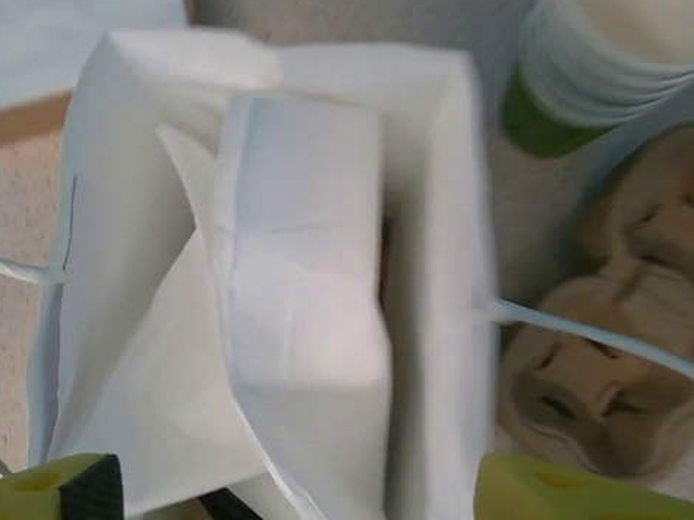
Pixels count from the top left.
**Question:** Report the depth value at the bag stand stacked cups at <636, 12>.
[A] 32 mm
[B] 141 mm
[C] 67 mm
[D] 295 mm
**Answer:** D

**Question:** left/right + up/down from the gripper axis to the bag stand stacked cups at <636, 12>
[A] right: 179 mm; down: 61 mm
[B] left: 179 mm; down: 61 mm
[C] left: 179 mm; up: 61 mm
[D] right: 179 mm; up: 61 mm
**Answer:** D

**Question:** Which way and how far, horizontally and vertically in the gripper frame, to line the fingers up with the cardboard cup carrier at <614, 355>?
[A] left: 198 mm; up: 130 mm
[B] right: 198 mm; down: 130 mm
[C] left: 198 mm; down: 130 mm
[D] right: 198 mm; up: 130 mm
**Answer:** B

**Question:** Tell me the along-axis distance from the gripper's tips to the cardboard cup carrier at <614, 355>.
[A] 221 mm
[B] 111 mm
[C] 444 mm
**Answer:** A

